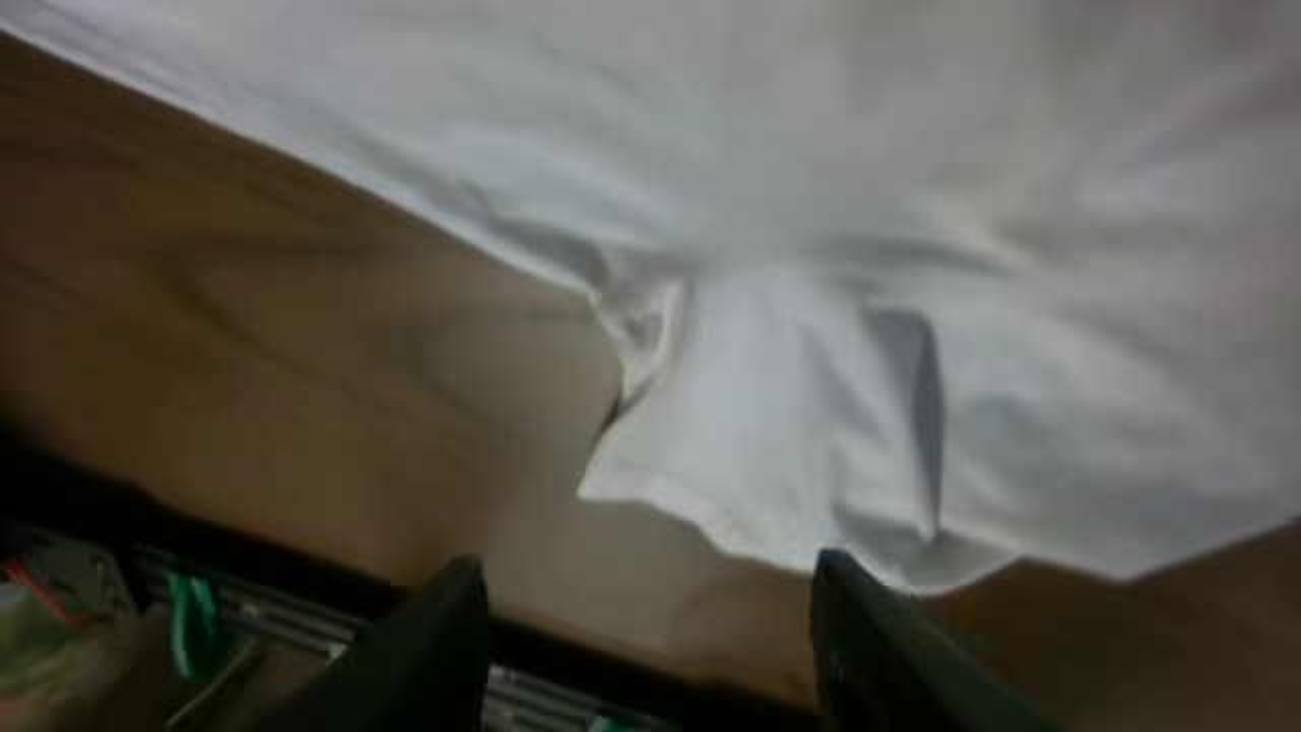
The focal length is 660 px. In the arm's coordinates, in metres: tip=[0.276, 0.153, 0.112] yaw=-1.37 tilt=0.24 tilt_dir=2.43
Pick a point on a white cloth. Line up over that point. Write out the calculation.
White cloth: pixel (915, 216)
Where the gripper would land: (723, 260)
Gap right in the picture: about 0.052 m
Gap up in the picture: about 0.018 m
Picture right, in the arm's axes = (cos(yaw), sin(yaw)) = (cos(-1.37), sin(-1.37)) = (0.199, -0.980)
Picture up, in the arm's axes = (-sin(yaw), cos(yaw)) = (0.980, 0.199)
Move = gap right * picture right + gap up * picture up = 0.052 * (0.199, -0.980) + 0.018 * (0.980, 0.199) = (0.028, -0.047) m
Goal = tip + move = (0.276, 0.153) + (0.028, -0.047) = (0.304, 0.106) m
Distance to move = sqrt(0.028^2 + (-0.047)^2) = 0.055 m
Lined up to begin with (within 0.02 m)? 0.055 >= 0.02, so no
